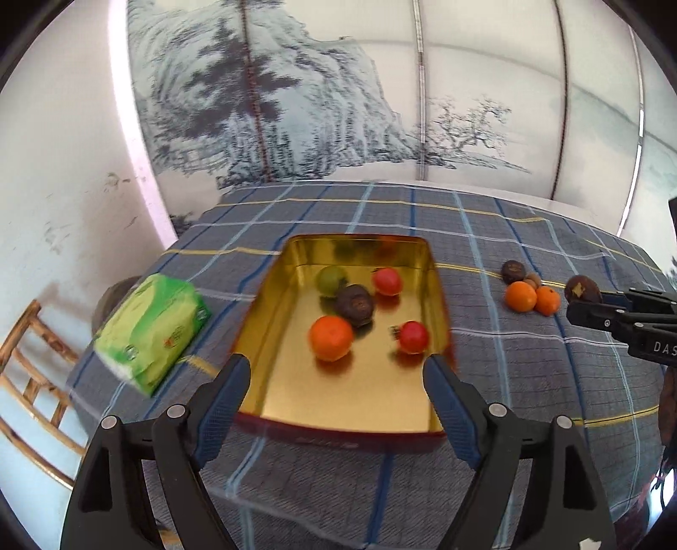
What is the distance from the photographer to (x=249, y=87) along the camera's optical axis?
0.576 metres

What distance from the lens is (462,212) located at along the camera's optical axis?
0.470 m

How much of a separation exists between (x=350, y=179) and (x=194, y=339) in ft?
2.238

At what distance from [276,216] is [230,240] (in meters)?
0.110

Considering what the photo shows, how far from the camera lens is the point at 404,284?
1.036 feet

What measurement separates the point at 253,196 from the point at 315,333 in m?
0.518

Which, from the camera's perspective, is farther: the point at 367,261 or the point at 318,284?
the point at 367,261

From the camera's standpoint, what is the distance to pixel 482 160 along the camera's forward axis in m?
0.651

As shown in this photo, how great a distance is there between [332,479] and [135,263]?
3.508ft

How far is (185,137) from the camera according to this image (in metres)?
0.675

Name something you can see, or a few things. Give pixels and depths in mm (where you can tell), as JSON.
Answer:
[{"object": "tin tray", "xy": [296, 398], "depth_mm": 213}, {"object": "green packet", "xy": [150, 332], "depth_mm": 214}, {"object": "bamboo chair", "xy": [31, 392]}, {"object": "dark brown fruit", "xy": [354, 299], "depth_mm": 261}, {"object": "green fruit", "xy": [331, 278], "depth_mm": 286}, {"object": "orange", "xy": [330, 337], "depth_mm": 223}]

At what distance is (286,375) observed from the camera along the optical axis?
0.757 feet

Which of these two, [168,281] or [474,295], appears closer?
[168,281]

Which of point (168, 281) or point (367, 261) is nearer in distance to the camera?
point (168, 281)

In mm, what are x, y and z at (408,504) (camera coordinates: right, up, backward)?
(50, -154, -133)

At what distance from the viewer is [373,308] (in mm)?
265

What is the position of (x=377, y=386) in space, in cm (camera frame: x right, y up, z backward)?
(3.5, -8.7, -21.8)

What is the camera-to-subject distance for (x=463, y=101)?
55.2 centimetres
